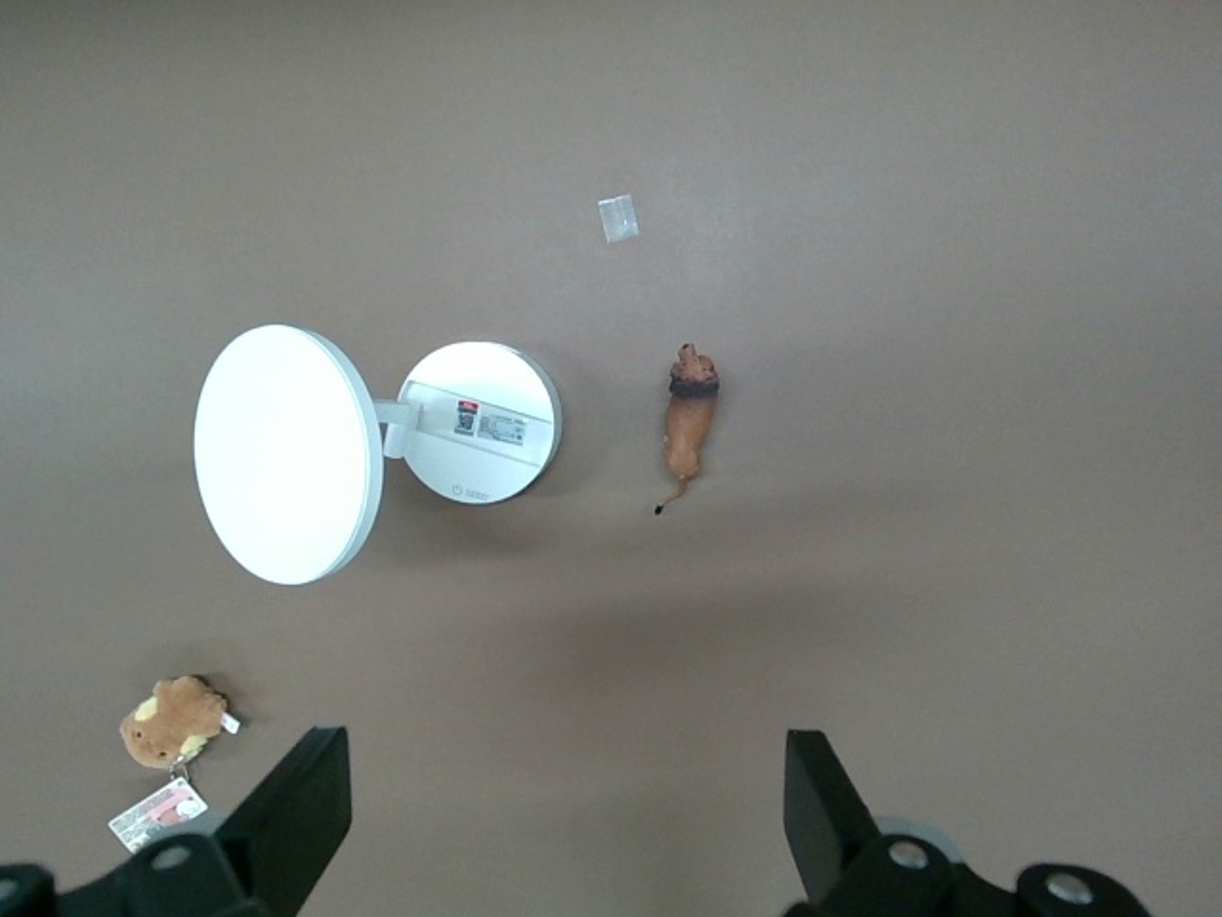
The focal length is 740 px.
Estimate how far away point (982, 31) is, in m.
0.498
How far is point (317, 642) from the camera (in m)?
0.600
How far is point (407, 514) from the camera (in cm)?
57.8
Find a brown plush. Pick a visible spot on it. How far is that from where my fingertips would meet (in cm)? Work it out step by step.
Where the fingertips would meet: at (570, 746), depth ≈ 16.4 cm
Brown plush: at (167, 730), depth ≈ 58.0 cm
Ahead = object depth - fingertip depth = 58.0 - 16.4 = 41.6 cm
Right of the fingertips ≈ -34.5 cm
Down from the fingertips ≈ 14.6 cm
Distance = √(ahead² + right² + down²) = √(41.6² + (-34.5)² + 14.6²) = 56.0 cm
